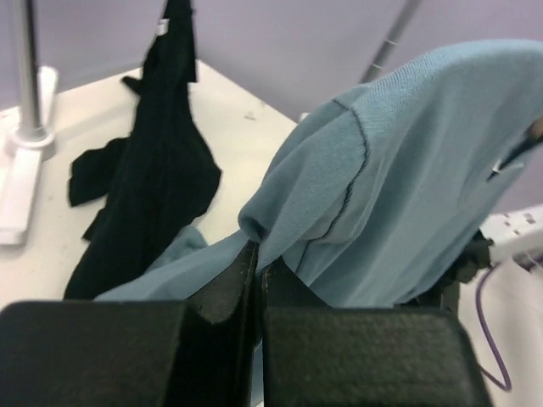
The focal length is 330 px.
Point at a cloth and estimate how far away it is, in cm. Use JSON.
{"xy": [159, 175], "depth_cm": 31.4}
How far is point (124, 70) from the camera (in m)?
0.715
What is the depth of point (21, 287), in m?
0.371
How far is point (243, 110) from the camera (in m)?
0.787
